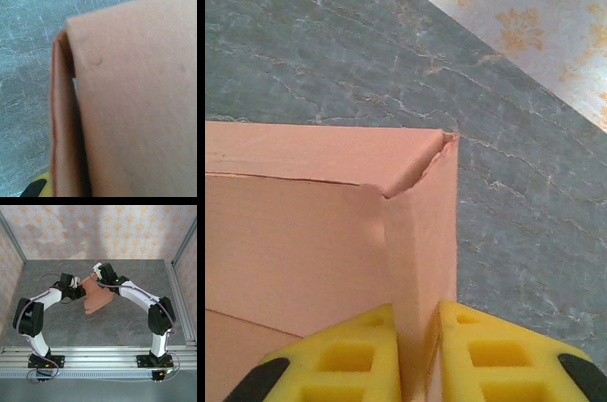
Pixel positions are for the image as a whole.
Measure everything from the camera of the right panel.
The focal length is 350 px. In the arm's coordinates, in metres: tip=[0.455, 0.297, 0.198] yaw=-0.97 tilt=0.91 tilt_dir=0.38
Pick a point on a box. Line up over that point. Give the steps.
Box: at (267, 235)
Where the gripper would land: (420, 317)
Gap right in the image ≈ -0.051 m
Gap up in the image ≈ 0.033 m
Image right, in the arm's axes = (cos(yaw), sin(yaw)) = (cos(-0.97), sin(-0.97)) = (0.565, -0.825)
Image up, in the arm's axes = (-sin(yaw), cos(yaw)) = (0.825, 0.565)
Move = gap right × image right + gap up × image up = -0.051 × (0.565, -0.825) + 0.033 × (0.825, 0.565) = (-0.002, 0.061) m
Goal = tip + move = (0.455, 0.297) + (-0.002, 0.061) = (0.453, 0.358) m
Distance to move = √((-0.002)² + 0.061²) = 0.061 m
Already lined up (within 0.02 m)? 0.061 ≥ 0.02, so no
